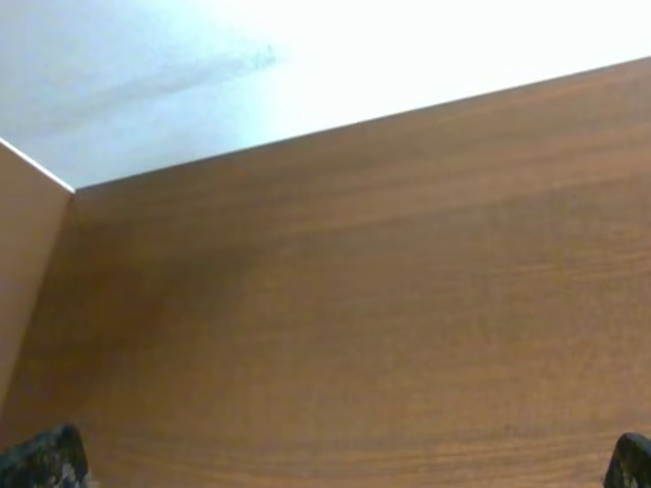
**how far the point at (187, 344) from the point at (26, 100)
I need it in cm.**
37

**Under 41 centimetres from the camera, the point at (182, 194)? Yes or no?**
No.

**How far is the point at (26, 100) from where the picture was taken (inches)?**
28

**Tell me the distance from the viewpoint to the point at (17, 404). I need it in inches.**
27

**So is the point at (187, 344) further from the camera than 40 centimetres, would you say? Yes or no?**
Yes.

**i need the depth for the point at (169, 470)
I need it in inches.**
22

